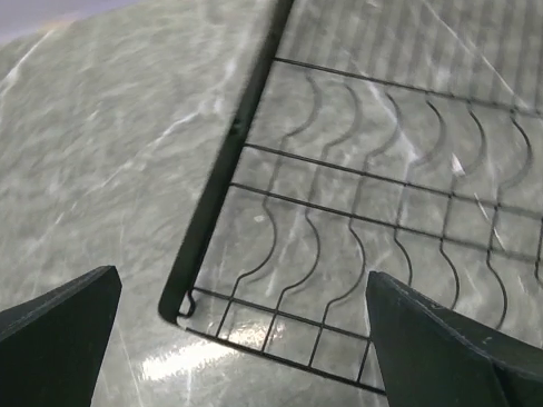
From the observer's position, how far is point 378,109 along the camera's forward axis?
404 mm

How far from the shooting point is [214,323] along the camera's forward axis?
13.52 inches

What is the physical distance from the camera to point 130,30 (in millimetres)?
450

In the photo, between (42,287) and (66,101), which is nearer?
(42,287)

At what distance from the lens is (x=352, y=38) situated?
0.432 meters

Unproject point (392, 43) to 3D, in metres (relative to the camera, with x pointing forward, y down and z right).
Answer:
(0.427, -0.152, 0.115)

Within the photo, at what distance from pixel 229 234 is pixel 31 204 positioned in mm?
185

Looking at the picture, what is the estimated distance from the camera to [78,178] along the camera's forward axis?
0.395 metres

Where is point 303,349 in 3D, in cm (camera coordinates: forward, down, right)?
(33.4, 11.4, 2.5)

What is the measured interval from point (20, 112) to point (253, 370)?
1.090ft

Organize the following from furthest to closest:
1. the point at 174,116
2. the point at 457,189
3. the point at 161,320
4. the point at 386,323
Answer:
the point at 174,116 > the point at 457,189 > the point at 161,320 > the point at 386,323

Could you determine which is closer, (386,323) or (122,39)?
(386,323)

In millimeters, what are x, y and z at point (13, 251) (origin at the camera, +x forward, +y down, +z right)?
(372, 42, -227)

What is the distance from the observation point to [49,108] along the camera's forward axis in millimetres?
422

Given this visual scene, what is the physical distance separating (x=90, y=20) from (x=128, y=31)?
4.6 centimetres

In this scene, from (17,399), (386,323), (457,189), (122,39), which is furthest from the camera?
(122,39)

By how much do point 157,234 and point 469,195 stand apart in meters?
0.267

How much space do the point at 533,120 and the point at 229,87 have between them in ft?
0.903

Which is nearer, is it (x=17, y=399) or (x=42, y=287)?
(x=17, y=399)

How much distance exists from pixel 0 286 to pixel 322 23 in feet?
1.260

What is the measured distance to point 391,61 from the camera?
420 mm

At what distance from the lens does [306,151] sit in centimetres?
39.3

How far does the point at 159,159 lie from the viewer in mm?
397
